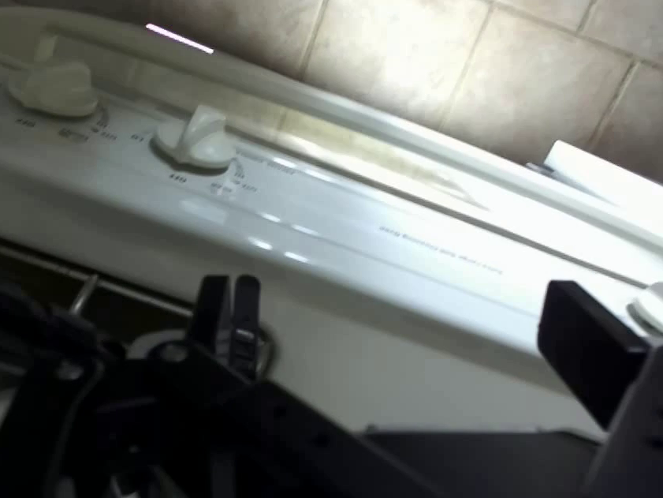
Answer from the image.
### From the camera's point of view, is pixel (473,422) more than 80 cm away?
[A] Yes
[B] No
[B] No

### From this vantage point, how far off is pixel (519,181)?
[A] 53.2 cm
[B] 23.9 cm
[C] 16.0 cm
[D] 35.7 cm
[A] 53.2 cm

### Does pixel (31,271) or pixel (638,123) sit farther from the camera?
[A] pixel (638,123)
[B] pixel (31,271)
[A] pixel (638,123)

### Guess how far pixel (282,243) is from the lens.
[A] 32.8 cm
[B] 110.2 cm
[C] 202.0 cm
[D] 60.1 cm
[A] 32.8 cm

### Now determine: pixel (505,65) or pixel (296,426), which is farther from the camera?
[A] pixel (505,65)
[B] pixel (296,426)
[A] pixel (505,65)

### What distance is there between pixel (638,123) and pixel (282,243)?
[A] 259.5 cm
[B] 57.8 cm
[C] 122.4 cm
[B] 57.8 cm

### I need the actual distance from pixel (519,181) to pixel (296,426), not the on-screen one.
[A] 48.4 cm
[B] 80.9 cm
[A] 48.4 cm

